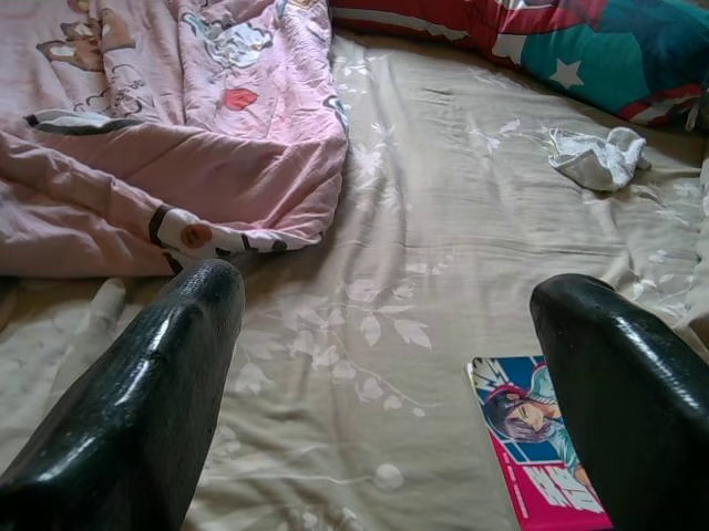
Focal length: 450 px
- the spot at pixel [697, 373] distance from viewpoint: 2.4 inches.
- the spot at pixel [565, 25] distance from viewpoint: 33.0 inches.
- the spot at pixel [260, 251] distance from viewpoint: 18.2 inches.
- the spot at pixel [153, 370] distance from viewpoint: 2.4 inches.
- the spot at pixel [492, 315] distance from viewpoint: 19.0 inches.
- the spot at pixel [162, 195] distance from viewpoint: 18.1 inches.
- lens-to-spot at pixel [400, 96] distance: 32.2 inches.
